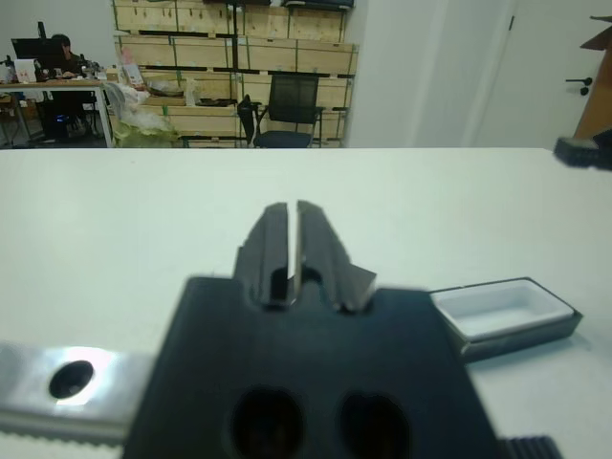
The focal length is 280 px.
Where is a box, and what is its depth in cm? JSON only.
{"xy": [521, 324], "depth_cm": 18.3}
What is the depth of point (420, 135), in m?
2.429
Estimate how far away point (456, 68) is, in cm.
219.6
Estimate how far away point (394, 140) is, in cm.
243.2
